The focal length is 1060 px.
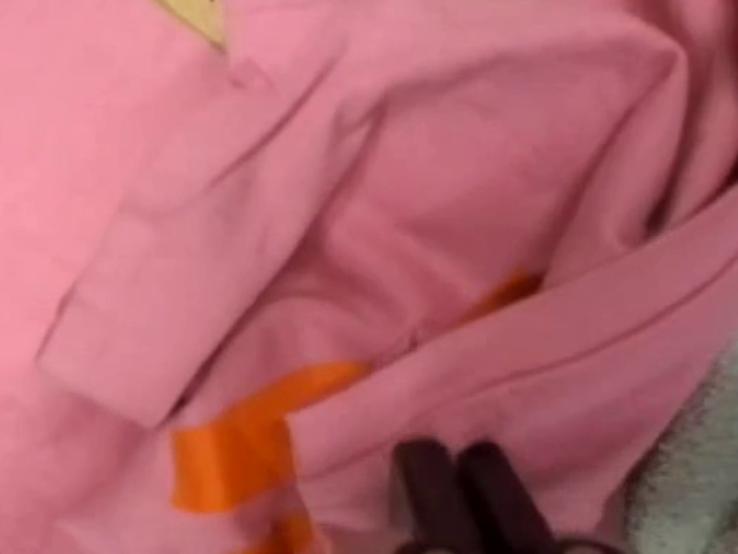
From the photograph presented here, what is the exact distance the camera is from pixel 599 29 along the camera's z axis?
17.6 centimetres

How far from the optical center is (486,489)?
0.488ft

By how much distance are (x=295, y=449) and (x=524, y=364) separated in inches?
1.60

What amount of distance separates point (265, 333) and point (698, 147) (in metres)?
0.08

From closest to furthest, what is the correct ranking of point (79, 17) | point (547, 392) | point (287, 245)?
point (547, 392) → point (287, 245) → point (79, 17)

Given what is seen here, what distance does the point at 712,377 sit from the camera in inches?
6.73

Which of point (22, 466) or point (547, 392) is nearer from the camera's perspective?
point (547, 392)

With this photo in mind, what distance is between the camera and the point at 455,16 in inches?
7.10

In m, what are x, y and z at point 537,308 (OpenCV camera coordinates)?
(0.025, 0.005, 0.164)

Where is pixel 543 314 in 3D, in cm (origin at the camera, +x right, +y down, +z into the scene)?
(2.6, 0.6, 16.3)

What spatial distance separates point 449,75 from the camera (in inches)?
7.10

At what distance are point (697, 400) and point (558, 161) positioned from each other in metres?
0.04

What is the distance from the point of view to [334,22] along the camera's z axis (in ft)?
0.60

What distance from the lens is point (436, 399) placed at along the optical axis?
0.17 m

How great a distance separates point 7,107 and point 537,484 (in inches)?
6.12

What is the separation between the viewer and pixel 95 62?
244mm

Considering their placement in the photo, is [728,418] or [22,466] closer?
[728,418]

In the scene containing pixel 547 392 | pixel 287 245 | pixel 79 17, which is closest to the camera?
pixel 547 392

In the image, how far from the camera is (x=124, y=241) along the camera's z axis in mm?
187

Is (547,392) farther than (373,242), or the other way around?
(373,242)

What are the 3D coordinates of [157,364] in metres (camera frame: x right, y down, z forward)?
(-0.039, 0.016, 0.193)

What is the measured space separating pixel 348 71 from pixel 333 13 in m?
0.01

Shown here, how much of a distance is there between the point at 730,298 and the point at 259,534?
9.4 cm
